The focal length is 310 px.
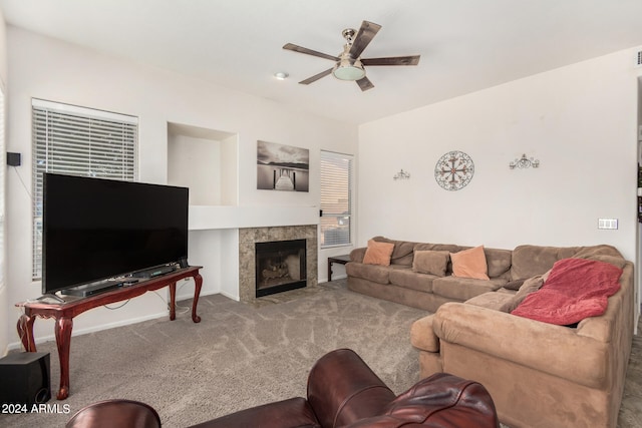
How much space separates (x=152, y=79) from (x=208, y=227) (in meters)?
1.88

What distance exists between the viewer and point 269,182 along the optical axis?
192 inches

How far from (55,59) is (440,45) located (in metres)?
3.85

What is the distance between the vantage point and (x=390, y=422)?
0.61 meters

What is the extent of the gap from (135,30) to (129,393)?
312cm

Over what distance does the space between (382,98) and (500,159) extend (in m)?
1.85

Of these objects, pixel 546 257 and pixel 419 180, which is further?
pixel 419 180

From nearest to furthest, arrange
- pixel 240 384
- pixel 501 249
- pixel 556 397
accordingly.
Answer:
pixel 556 397, pixel 240 384, pixel 501 249

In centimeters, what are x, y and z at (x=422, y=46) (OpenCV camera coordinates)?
(103, -170, 320)

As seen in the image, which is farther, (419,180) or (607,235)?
(419,180)

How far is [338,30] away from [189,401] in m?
3.27

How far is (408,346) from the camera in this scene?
9.74 ft

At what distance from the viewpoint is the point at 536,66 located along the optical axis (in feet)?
12.0

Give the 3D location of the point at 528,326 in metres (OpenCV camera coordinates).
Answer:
(1.13, 0.61, 1.72)

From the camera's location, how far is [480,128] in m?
4.42

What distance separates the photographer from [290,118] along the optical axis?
511cm

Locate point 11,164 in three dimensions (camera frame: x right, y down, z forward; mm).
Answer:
(-2818, -448, 2867)

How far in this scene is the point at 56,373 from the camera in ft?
8.26

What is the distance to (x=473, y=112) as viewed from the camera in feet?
14.7

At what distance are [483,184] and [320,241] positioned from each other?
107 inches

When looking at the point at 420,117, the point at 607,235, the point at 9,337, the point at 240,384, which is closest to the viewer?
the point at 240,384

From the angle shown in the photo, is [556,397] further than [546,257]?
No

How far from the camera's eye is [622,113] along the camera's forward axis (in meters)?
3.34
